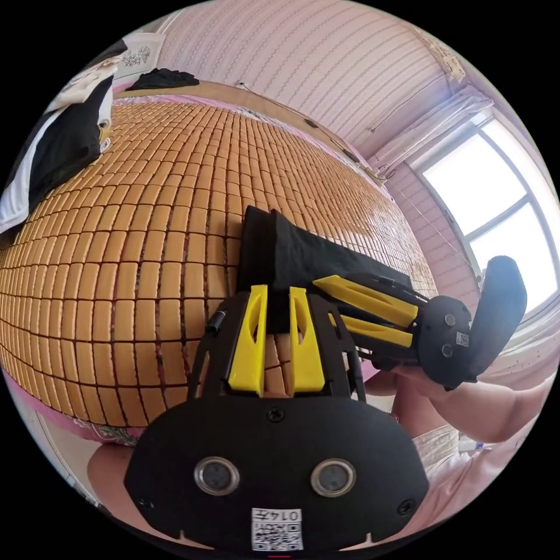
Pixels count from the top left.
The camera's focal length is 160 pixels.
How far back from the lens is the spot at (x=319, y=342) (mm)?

78 mm

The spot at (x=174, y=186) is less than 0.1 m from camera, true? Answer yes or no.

no

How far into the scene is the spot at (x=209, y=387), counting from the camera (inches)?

2.3 in

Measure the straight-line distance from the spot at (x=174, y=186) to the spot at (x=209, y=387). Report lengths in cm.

27.0 cm

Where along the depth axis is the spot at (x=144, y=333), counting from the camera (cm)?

12.3 cm

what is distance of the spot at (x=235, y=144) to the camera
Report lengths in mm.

312 mm

